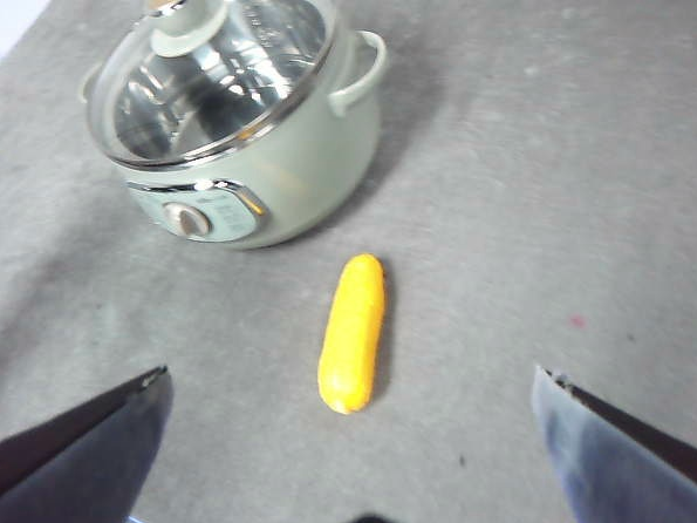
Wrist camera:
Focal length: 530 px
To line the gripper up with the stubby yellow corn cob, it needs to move 5 millimeters left.
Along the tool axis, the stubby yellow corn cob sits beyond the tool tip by 259 millimeters.
